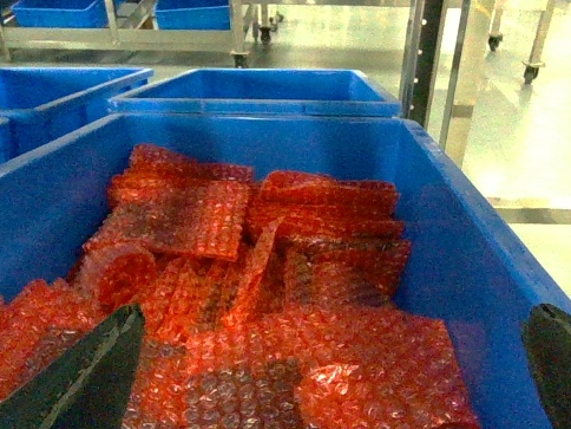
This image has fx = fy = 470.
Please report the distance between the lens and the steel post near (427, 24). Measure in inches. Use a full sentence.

The steel post near (427, 24) has a depth from the camera of 29.2 in.

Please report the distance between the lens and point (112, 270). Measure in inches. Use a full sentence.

Point (112, 270) has a depth from the camera of 13.7 in.

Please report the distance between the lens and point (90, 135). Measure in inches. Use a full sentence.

Point (90, 135) has a depth from the camera of 18.2 in.

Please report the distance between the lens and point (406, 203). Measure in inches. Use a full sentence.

Point (406, 203) has a depth from the camera of 18.3 in.

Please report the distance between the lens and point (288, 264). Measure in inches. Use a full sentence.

Point (288, 264) has a depth from the camera of 16.2 in.

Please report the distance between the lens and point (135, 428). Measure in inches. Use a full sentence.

Point (135, 428) has a depth from the camera of 9.3 in.

